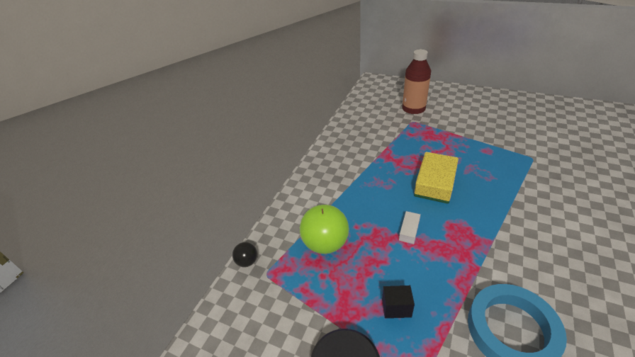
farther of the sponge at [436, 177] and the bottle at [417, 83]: The bottle
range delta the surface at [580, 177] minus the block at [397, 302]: 196 mm
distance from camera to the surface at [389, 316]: 487 mm
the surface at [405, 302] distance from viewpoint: 468 mm
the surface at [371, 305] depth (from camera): 507 mm
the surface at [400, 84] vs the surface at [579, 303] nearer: The surface at [579, 303]
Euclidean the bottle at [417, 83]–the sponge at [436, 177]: 276 mm
